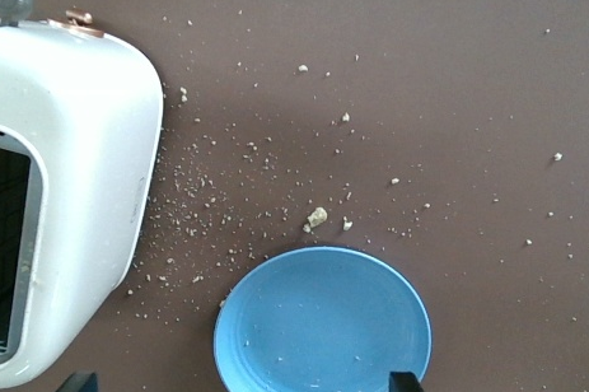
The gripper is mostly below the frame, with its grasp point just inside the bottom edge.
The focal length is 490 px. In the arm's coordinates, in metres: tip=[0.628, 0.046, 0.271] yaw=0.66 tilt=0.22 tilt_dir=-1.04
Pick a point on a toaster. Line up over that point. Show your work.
Toaster: at (68, 178)
Spot straight below the gripper: (273, 172)
Offset right in the image ≈ -0.105 m
Offset up in the image ≈ 0.040 m
Image right, in the arm's axes = (cos(yaw), sin(yaw)) = (cos(0.66), sin(0.66)) = (0.790, 0.613)
Image up, in the arm's axes = (-sin(yaw), cos(yaw)) = (-0.613, 0.790)
Move = offset right × image right + offset up × image up = -0.105 × (0.790, 0.613) + 0.040 × (-0.613, 0.790) = (-0.107, -0.033) m
Target = tip + move = (0.628, 0.046) + (-0.107, -0.033) = (0.521, 0.013) m
Length of the move = √((-0.107)² + (-0.033)²) = 0.112 m
Lined up before moving (within 0.02 m)? 0.112 ≥ 0.02, so no
